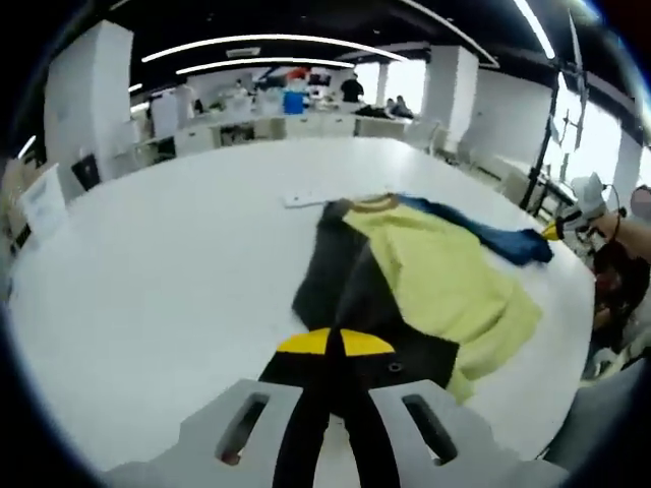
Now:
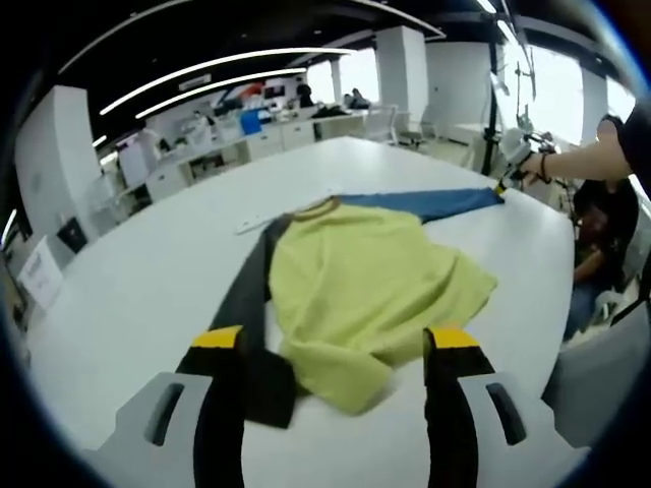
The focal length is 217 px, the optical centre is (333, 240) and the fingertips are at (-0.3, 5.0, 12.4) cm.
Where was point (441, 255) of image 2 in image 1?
[500, 280]
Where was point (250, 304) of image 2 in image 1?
[321, 288]
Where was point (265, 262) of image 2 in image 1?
[331, 246]
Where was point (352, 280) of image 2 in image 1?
[423, 286]
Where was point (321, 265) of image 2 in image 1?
[395, 264]
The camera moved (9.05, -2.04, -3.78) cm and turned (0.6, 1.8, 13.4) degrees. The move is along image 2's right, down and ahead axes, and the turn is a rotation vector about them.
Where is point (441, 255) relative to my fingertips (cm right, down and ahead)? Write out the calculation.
Same point in image 1: (500, 280)
Lens distortion: too large to triangulate
Depth ≈ 31.5 cm
Right of the camera ≈ 17.3 cm
Down from the camera ≈ 2.5 cm
Offset = (right, down, depth) - fingertips = (17.3, 2.5, 31.5) - (-0.3, 5.0, 12.4) = (17.6, -2.5, 19.1) cm
Would the fingertips close on that exact spot? no
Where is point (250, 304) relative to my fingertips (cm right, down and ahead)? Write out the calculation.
Same point in image 1: (321, 288)
Lens distortion: too large to triangulate
Depth ≈ 26.9 cm
Right of the camera ≈ -11.2 cm
Down from the camera ≈ 8.7 cm
Offset = (right, down, depth) - fingertips = (-11.2, 8.7, 26.9) - (-0.3, 5.0, 12.4) = (-10.9, 3.7, 14.5) cm
Would the fingertips close on that exact spot? no
